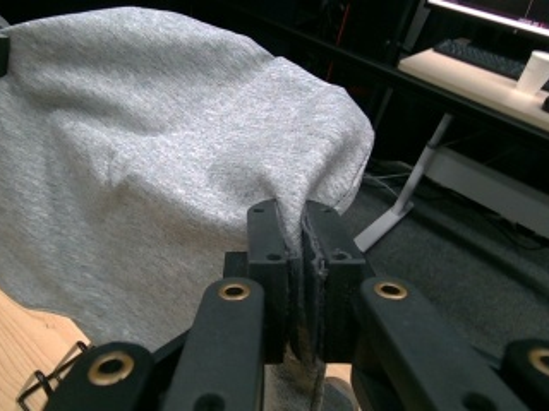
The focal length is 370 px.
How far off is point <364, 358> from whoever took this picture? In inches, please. Approximately 3.0 inches
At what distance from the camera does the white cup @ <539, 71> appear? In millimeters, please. Approximately 1006 millimeters
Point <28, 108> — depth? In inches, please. Approximately 7.1 inches
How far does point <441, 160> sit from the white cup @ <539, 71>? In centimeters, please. Approximately 53.5 centimeters
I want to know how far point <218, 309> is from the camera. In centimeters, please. Approximately 6.5 centimeters
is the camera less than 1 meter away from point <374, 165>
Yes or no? No
